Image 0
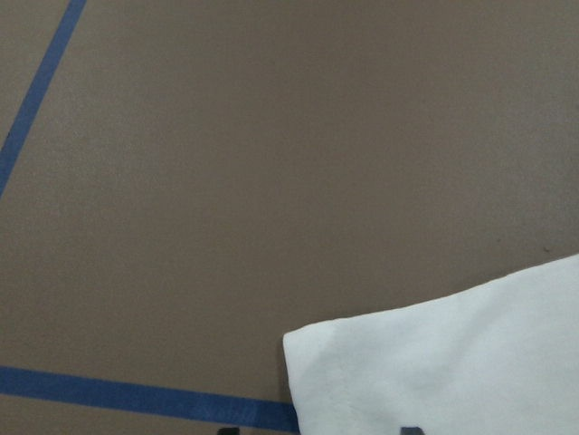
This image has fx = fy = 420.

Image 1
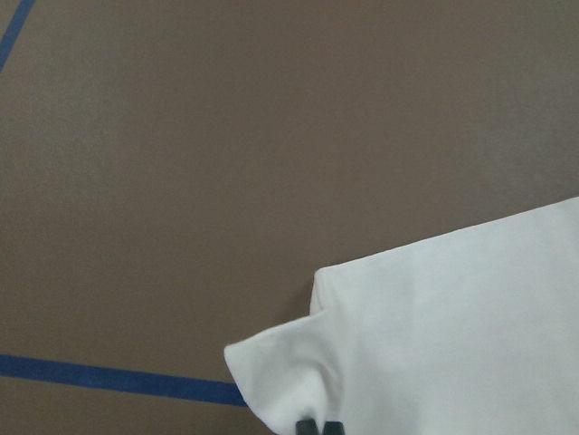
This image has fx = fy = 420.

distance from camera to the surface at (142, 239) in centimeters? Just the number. 23.0
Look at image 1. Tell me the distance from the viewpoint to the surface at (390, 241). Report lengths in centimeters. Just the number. 22.9
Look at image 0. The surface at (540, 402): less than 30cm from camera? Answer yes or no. Yes
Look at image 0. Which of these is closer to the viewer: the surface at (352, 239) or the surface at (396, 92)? surface at (352, 239)
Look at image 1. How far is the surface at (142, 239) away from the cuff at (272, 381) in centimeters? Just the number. 10.3
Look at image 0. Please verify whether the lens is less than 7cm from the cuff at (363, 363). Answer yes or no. No
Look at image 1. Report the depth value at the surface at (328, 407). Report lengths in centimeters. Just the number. 18.8
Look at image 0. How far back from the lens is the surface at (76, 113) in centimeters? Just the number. 21.7
